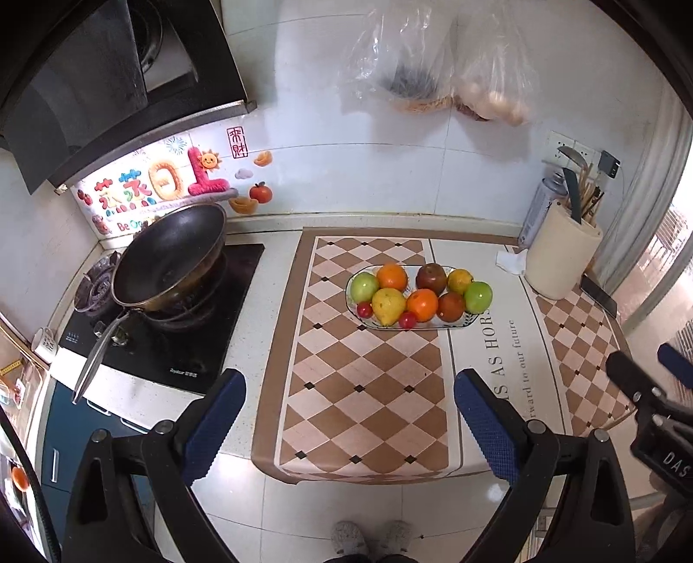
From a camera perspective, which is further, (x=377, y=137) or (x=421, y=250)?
(x=421, y=250)

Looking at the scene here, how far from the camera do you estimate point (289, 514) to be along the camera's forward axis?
2.696 feet

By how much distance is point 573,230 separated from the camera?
0.39 metres

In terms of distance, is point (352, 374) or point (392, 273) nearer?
point (352, 374)

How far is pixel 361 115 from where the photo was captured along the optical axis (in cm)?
46.1

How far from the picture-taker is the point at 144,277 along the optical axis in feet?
1.61

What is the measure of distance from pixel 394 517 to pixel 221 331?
1015mm

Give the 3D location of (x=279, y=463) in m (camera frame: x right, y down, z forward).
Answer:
(-0.107, 0.261, 0.342)

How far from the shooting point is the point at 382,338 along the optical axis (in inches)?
18.93

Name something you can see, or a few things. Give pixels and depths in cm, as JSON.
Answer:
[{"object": "black pan", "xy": [171, 258], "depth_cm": 54.8}, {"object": "yellow pear", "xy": [387, 306], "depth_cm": 45.2}, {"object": "checked cloth", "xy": [367, 390], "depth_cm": 41.9}, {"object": "plate", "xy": [469, 319], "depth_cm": 47.2}, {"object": "dark red apple", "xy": [430, 278], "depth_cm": 49.1}, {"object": "green apple", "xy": [363, 286], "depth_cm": 48.4}]

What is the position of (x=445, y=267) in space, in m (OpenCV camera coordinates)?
(0.211, -0.059, 0.555)

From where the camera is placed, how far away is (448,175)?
1.823ft

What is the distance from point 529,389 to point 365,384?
312 mm

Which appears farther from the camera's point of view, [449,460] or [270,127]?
[270,127]

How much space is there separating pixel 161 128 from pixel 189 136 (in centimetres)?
11.5

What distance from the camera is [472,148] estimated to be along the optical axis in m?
0.49

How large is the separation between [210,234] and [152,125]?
11.78 inches

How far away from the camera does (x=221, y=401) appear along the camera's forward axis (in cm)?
9.0
